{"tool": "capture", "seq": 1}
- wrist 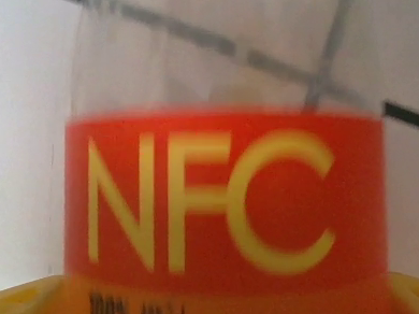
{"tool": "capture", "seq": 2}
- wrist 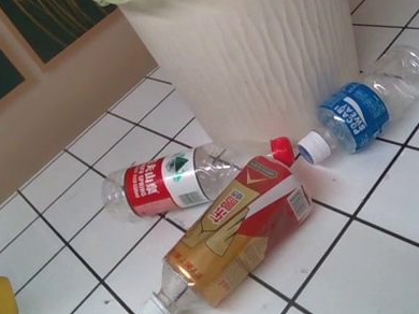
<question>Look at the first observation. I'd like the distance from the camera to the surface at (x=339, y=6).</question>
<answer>10.6 centimetres</answer>
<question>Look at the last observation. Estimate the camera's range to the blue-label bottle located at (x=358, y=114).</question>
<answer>41.7 centimetres</answer>
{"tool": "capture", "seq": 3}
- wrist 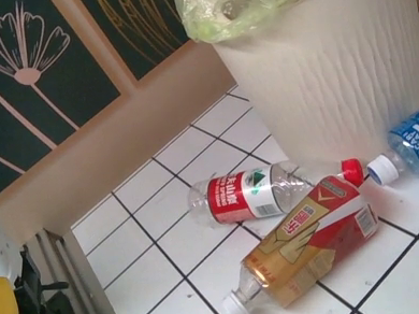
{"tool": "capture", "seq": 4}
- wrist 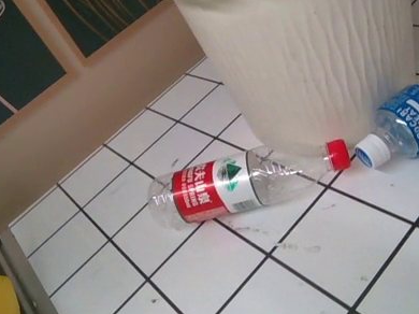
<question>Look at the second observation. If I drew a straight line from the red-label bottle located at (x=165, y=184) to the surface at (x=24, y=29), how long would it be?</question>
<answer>43.9 centimetres</answer>
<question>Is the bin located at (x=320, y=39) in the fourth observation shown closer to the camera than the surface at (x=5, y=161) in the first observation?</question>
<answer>no</answer>
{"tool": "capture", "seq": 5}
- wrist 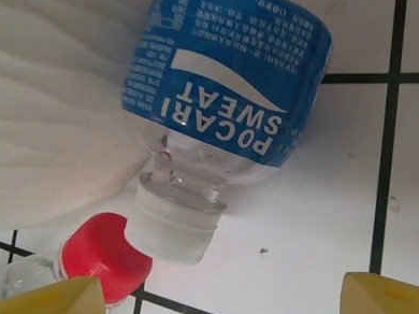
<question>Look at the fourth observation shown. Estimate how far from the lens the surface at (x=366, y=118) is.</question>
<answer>45.5 centimetres</answer>
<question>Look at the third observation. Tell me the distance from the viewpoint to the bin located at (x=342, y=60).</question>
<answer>43.2 centimetres</answer>
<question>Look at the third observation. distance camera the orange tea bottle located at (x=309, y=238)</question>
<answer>42.4 centimetres</answer>
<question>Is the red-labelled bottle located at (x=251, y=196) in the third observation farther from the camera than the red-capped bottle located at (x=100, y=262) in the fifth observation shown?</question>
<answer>yes</answer>
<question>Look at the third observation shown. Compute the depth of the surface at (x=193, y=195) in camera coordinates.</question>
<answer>57.5 centimetres</answer>
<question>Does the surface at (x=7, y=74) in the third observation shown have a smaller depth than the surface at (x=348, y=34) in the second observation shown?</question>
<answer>no</answer>
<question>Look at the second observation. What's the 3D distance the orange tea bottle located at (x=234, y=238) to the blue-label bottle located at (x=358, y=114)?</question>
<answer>17.4 centimetres</answer>
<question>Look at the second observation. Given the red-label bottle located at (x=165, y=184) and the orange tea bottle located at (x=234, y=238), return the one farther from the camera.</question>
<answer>the red-label bottle</answer>
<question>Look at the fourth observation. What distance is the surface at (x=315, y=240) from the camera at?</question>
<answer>42.1 centimetres</answer>
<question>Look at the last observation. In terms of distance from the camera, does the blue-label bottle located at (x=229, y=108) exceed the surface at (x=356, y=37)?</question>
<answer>no</answer>
